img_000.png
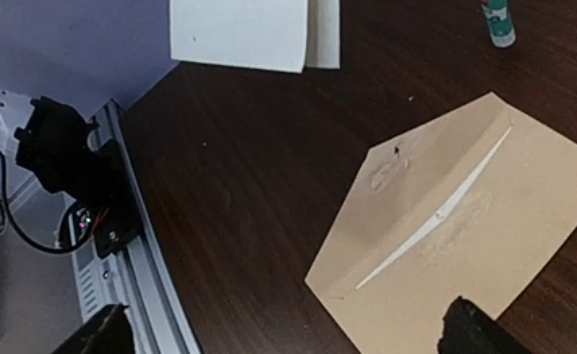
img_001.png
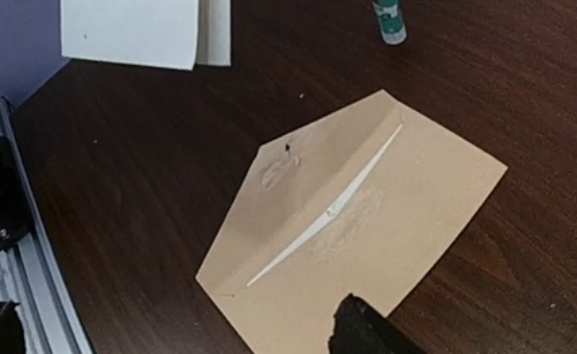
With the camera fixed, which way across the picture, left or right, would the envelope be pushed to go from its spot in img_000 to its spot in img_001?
left
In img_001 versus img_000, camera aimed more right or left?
right
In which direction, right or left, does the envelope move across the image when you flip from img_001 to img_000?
right
